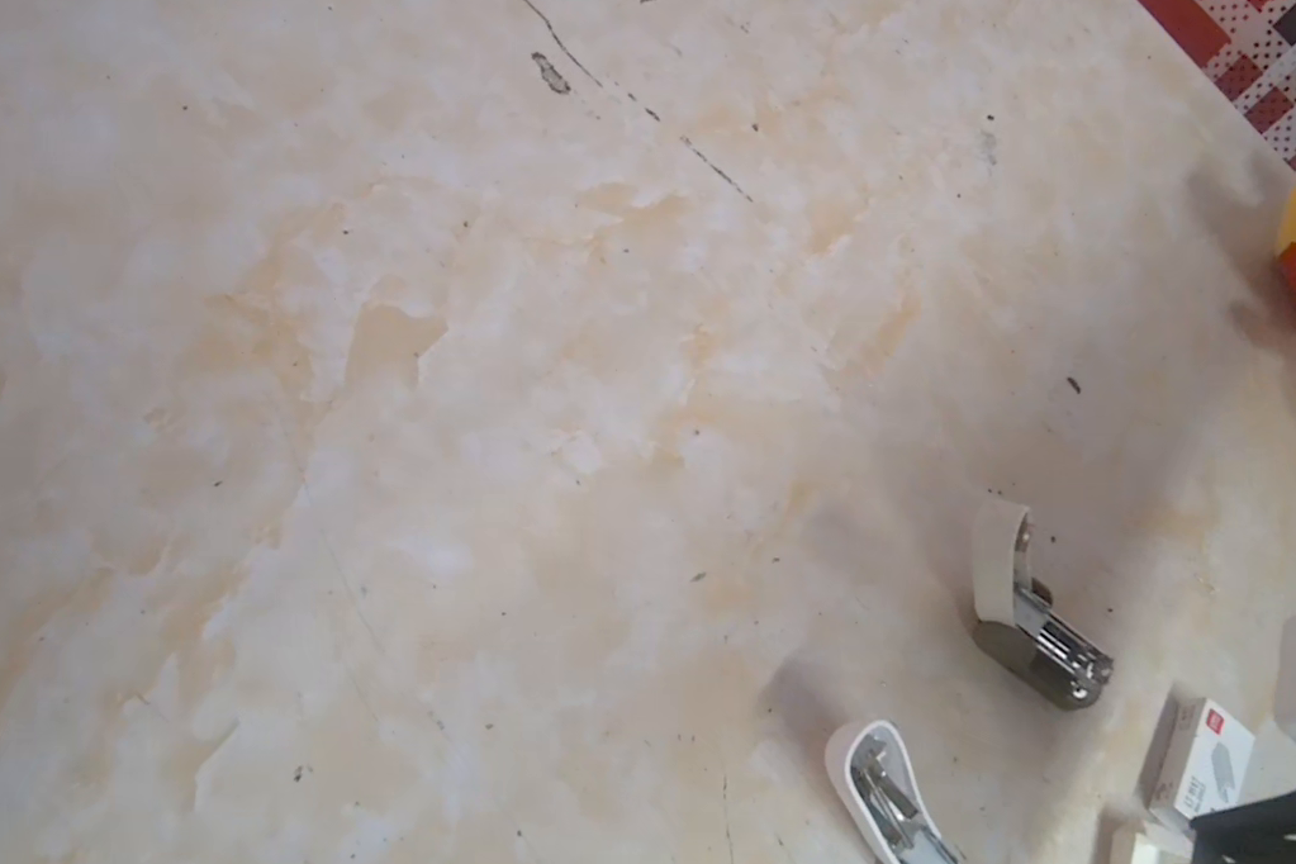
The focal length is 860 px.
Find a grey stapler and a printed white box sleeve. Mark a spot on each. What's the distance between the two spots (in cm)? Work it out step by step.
Grey stapler: at (1036, 630), depth ≈ 35.7 cm
Printed white box sleeve: at (1201, 759), depth ≈ 37.3 cm
Difference in the image plane ≈ 9.4 cm
Depth difference = 37.3 - 35.7 = 1.6 cm
Distance = √(difference in the image plane² + depth difference²) = √(9.4² + 1.6²) = 9.5 cm
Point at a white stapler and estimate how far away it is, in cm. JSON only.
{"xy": [916, 851], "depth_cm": 31.7}
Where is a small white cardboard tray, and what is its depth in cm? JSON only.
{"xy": [1125, 839], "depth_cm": 35.6}
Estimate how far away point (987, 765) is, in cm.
35.5
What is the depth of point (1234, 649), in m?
0.420
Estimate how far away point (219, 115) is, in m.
0.323
